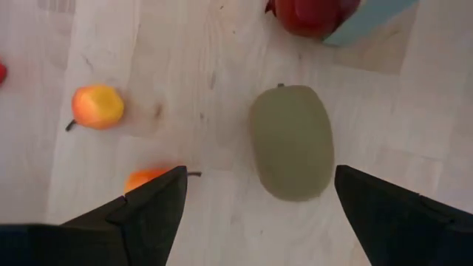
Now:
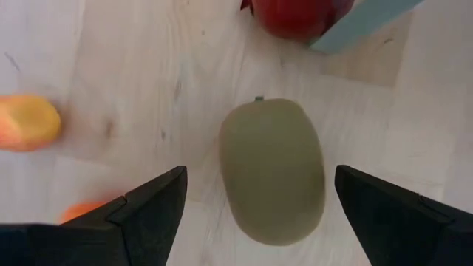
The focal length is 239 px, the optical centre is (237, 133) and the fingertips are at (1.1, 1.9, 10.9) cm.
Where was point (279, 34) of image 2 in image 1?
[297, 32]
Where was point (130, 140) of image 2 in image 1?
[175, 121]
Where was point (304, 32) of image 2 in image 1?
[318, 30]
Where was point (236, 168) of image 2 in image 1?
[262, 144]
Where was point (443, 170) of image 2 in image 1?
[443, 146]
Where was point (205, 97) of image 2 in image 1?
[235, 85]
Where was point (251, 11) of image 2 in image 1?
[274, 13]
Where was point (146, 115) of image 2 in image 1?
[188, 101]
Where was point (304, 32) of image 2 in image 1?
[317, 30]
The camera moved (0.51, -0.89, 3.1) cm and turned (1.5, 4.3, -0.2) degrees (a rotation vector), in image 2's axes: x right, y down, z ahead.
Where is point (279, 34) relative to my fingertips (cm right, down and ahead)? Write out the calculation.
Match in image 1: (297, 32)
Lens distortion: small
With the camera's turn undone = (297, 32) rotated by (-1.5, -4.3, 0.2) degrees = (278, 41)
Shift in y = 41 - 34 = 7 px, too small to triangulate
Depth ~ 11.9 cm
Right of the camera = (x - centre x) * depth / focal length = (279 - 237) * 11.9 / 239 = 2.1 cm
Down from the camera = (y - centre y) * depth / focal length = (34 - 133) * 11.9 / 239 = -4.9 cm
From the fingertips = (right, down, depth) - fingertips = (2.1, -4.9, 11.9) - (1.1, 1.9, 10.9) = (1.0, -6.8, 1.0) cm
Between the fingers? no
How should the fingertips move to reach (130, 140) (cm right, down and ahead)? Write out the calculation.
Match in image 1: (175, 121)
Lens distortion: small
With the camera's turn undone = (175, 121) rotated by (-1.5, -4.3, 0.2) degrees = (156, 127)
Shift in x = 156 - 130 = 26 px
Pixels from centre = 156 - 237 = -81 px
Depth = (focal length * move right - pixels from centre * move ahead) / shift = (239 * 0.51 - (-81) * 3.1) / 26 = (121.89 - (-251.1)) / 26 = 372.99 / 26 = 14.3 cm
Right of the camera = (x - centre x) * depth / focal length = (130 - 237) * 14.3 / 239 = -6.4 cm
Down from the camera = (y - centre y) * depth / focal length = (140 - 133) * 14.3 / 239 = 0.4 cm
From the fingertips = (right, down, depth) - fingertips = (-6.4, 0.4, 14.3) - (1.1, 1.9, 10.9) = (-7.5, -1.5, 3.4) cm
Between the fingers? no
